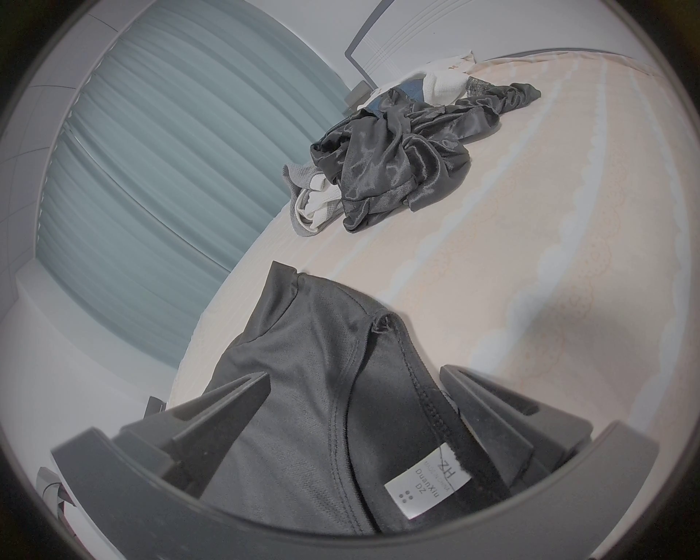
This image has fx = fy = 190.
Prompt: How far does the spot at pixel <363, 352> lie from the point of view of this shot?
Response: approx. 0.111 m

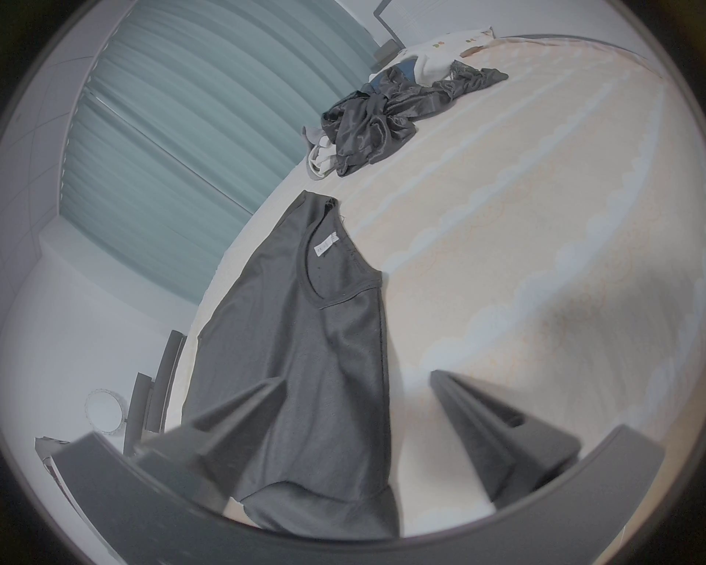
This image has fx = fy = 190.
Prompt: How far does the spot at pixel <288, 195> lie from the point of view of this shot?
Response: approx. 0.608 m

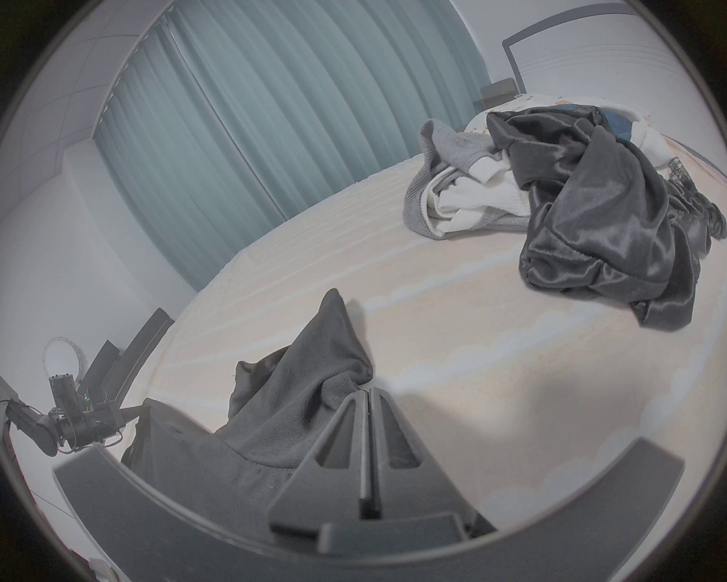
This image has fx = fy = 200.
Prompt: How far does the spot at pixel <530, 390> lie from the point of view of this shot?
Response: approx. 0.072 m

